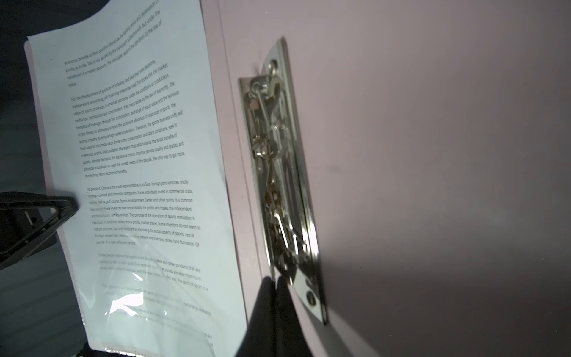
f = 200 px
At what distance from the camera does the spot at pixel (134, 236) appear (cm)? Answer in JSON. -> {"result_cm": 18.1}
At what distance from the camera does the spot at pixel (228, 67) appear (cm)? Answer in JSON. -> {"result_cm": 11.2}
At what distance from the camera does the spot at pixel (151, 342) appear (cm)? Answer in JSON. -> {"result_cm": 19.2}
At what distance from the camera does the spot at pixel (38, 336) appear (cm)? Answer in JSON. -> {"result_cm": 51.0}
